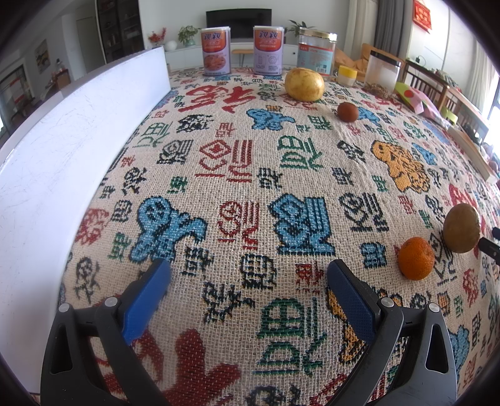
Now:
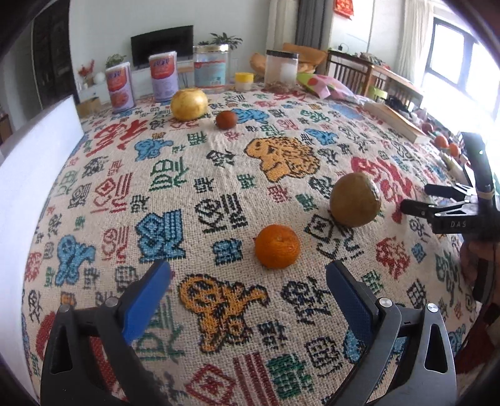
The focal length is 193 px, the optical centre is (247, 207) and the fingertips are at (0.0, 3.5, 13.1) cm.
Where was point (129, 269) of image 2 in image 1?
[263, 260]
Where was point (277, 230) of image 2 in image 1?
[422, 243]
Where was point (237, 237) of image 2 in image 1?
[382, 242]
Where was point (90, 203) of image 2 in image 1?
[193, 163]
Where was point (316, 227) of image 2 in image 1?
[433, 245]
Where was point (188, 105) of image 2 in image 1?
[310, 86]
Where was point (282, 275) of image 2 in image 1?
[411, 287]
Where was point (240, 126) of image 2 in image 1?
[358, 123]
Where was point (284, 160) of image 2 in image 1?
[405, 171]
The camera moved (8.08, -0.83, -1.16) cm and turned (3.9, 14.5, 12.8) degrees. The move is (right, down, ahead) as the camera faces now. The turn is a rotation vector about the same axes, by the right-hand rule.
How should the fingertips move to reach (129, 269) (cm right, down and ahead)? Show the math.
Match in image 1: (263, 260)
Lens distortion: too large to triangulate
Depth ≈ 12.4 cm
Right of the camera ≈ -9.1 cm
Down from the camera ≈ 4.9 cm
From the fingertips = (right, down, depth) − fingertips = (-9.1, 4.9, 12.4) − (0.0, 3.5, 13.1) = (-9.1, 1.4, -0.7) cm
Between the fingers? no
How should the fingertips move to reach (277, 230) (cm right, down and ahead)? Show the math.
Match in image 1: (422, 243)
Lens distortion: too large to triangulate
Depth ≈ 13.1 cm
Right of the camera = (x − centre x) × depth ÷ focal length = (277 − 247) × 13.1 ÷ 193 = 2.0 cm
Down from the camera = (y − centre y) × depth ÷ focal length = (230 − 207) × 13.1 ÷ 193 = 1.6 cm
From the fingertips = (right, down, depth) − fingertips = (2.0, 1.6, 13.1) − (0.0, 3.5, 13.1) = (2.0, -1.9, 0.0) cm
Between the fingers? no
